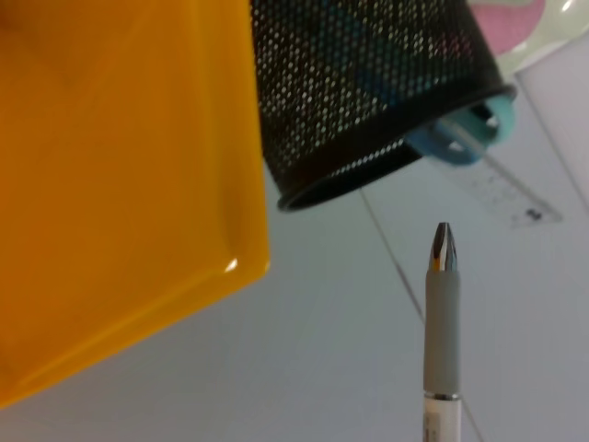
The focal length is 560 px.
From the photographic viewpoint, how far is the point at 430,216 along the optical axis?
558 millimetres

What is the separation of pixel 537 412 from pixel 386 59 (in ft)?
1.615

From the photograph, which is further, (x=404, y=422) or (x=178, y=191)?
(x=404, y=422)

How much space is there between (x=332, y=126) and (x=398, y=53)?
0.097ft

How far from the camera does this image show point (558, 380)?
594mm

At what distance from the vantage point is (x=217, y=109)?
0.402ft

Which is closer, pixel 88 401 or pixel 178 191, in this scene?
pixel 178 191

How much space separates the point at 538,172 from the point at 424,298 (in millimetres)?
328

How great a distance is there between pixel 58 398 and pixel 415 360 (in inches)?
11.35

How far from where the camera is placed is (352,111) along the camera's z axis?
0.571 feet

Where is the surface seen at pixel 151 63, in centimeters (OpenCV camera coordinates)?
(-3.6, -3.9, 13.6)

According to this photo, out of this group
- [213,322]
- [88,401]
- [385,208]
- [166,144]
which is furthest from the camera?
[385,208]

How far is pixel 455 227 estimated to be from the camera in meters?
0.576

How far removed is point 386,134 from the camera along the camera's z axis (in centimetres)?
16.8

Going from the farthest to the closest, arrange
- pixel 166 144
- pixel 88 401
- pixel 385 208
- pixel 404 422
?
1. pixel 385 208
2. pixel 404 422
3. pixel 88 401
4. pixel 166 144

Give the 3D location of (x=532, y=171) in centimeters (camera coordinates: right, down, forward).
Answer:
(29.9, -6.5, 72.5)

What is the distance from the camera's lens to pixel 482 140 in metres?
0.183

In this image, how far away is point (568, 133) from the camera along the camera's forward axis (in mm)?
786

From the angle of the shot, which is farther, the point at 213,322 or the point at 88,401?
the point at 213,322

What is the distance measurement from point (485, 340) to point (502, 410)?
0.064 m

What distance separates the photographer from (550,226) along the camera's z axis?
703 millimetres

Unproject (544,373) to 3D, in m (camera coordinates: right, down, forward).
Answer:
(0.252, 0.157, 0.583)

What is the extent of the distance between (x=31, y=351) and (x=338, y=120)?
150mm
